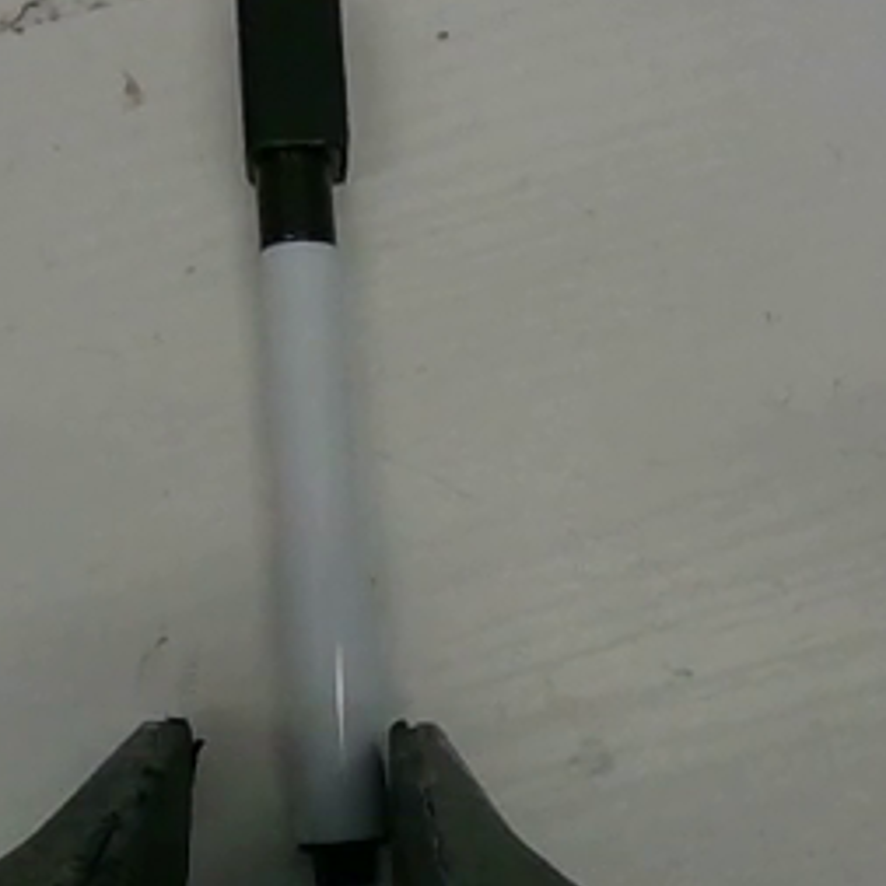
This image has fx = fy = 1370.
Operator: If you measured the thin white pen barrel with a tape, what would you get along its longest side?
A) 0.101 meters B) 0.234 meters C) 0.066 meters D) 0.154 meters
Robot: C
